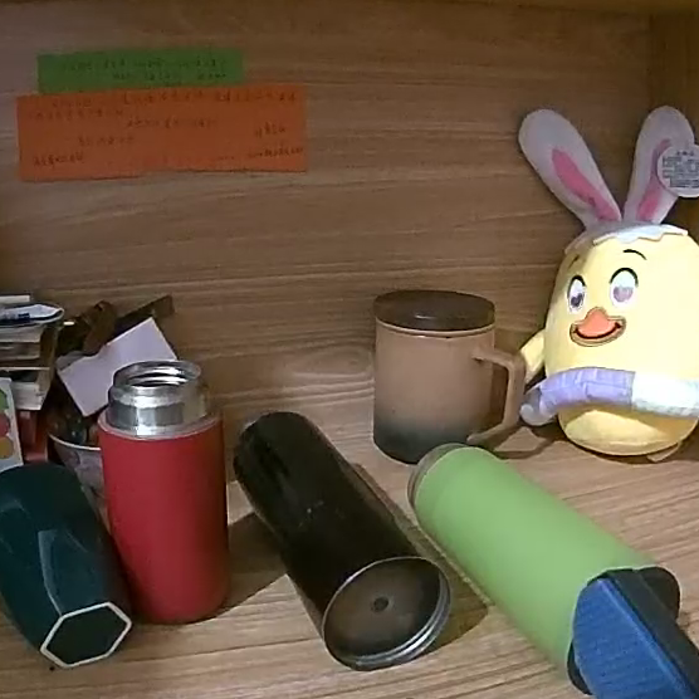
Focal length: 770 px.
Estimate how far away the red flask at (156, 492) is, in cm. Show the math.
Actual size ≈ 5.8 cm
Endpoints: (105, 497), (224, 487)
Apparent size = √((224 − 105)² + (497 − 487)²) = 119 px
Depth = focal length × actual size / apparent size = 770 × 5.8 / 119 = 37.5 cm
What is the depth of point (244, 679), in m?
0.339
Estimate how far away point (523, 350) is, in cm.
63.2
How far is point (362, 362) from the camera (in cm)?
61.5
